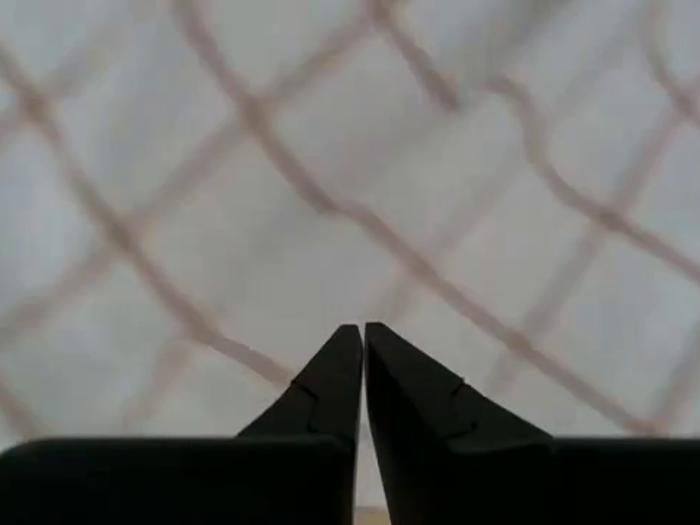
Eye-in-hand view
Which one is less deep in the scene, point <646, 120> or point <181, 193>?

point <181, 193>

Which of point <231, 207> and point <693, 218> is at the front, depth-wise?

point <231, 207>

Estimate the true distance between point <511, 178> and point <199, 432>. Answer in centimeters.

16 cm

